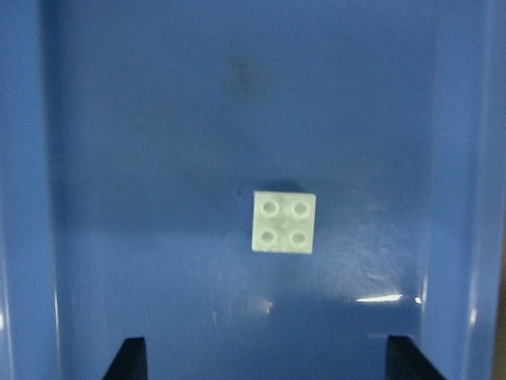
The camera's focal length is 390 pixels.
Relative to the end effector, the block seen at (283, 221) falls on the right.
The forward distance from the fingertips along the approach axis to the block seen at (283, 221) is 4.9 cm.
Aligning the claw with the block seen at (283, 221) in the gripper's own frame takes 1.1 cm right and 4.2 cm up.
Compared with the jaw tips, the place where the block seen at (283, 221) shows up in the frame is higher.
